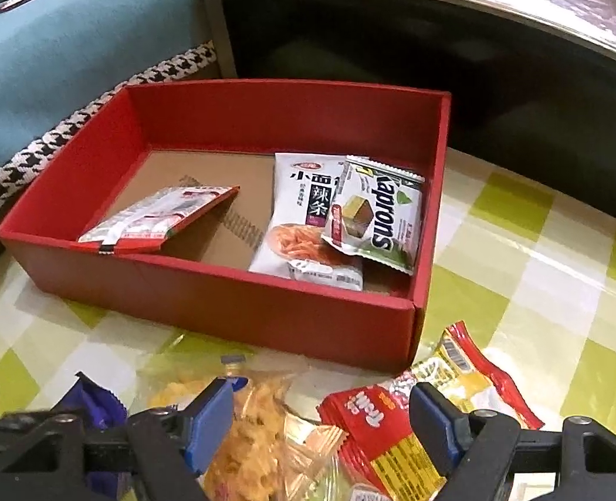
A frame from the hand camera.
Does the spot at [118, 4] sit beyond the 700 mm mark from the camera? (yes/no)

no

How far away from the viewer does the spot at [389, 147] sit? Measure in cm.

Roughly 33.0 cm.

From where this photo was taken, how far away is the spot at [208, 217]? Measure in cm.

Its depth is about 32.2 cm.

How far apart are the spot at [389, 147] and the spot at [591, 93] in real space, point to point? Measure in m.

That's roughly 0.159 m.

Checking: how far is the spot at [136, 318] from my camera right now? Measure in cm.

Looks like 27.2 cm.

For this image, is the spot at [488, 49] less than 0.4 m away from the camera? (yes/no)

yes

